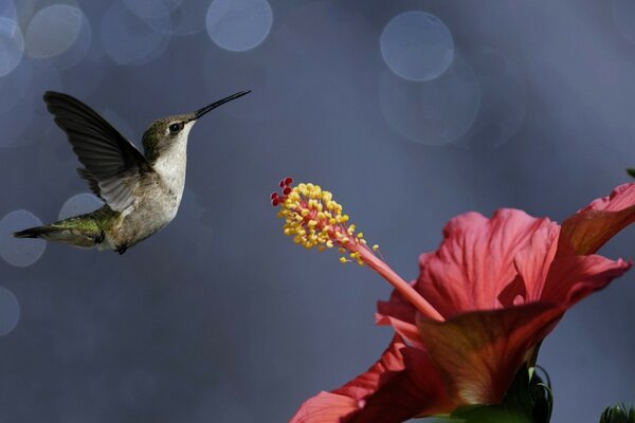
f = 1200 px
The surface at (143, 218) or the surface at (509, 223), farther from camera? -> surface at (143, 218)
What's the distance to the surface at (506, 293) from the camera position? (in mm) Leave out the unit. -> 319
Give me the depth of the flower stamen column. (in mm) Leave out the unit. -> 331
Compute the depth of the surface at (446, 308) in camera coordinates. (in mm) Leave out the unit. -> 327
